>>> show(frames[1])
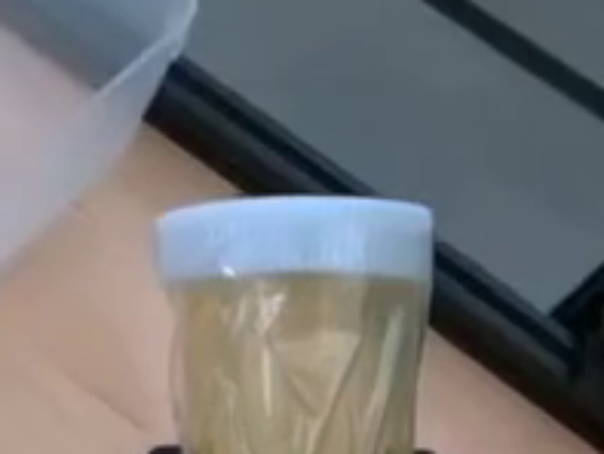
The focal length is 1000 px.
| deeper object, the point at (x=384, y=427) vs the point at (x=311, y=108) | The point at (x=311, y=108) |
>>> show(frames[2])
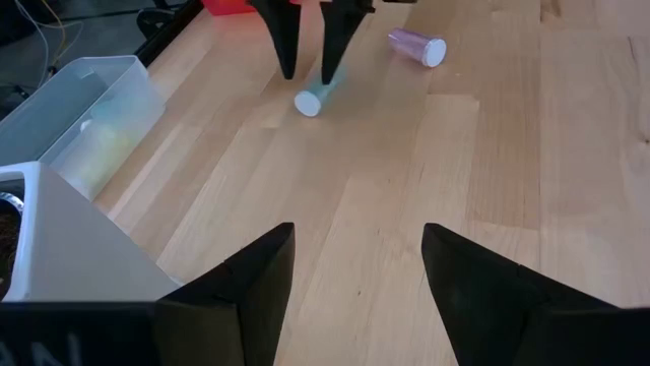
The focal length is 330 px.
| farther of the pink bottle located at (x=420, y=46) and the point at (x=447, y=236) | The pink bottle located at (x=420, y=46) |
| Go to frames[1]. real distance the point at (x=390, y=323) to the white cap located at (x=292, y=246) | 1.3 centimeters |
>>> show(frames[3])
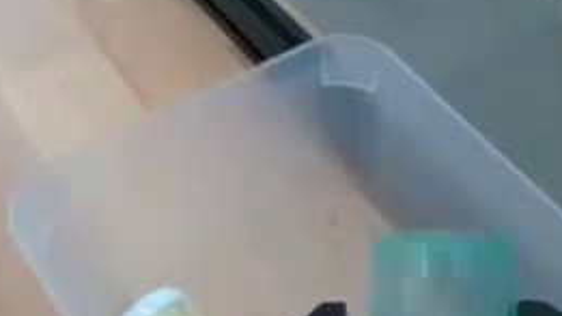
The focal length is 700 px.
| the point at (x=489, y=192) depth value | 21.3 centimeters |
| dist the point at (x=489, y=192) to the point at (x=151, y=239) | 12.4 centimeters |
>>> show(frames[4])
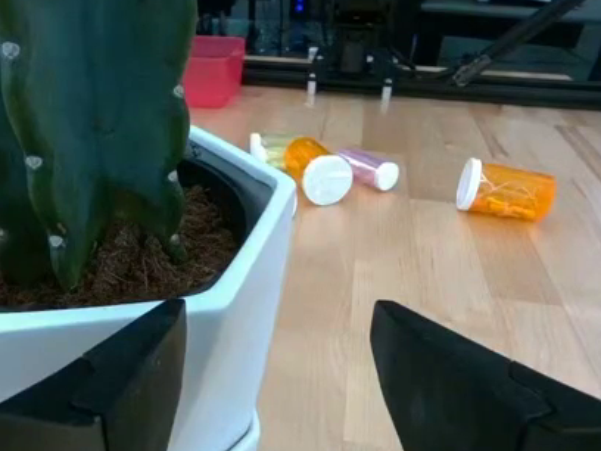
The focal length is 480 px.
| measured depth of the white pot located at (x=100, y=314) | 10.4 centimeters |
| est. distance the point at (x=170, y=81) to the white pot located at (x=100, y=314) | 6.1 centimeters |
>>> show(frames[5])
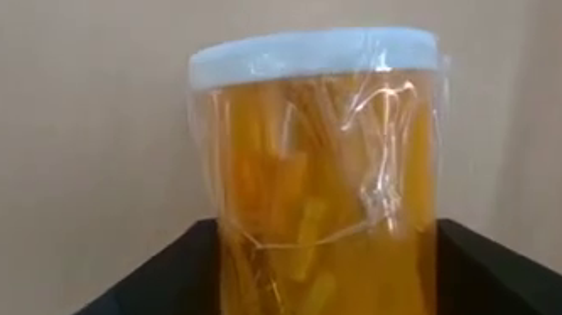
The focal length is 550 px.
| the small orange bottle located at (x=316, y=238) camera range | 8.8 centimeters |
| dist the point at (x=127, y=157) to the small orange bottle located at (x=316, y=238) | 3.9 centimeters |
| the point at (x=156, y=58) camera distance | 10.2 centimeters |
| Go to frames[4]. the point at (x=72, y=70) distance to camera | 10.8 centimeters |
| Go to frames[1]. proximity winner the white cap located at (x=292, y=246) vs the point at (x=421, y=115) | The white cap located at (x=292, y=246) |
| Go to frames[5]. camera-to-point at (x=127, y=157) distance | 10.2 centimeters |
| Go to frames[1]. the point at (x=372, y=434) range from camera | 9.6 centimeters |
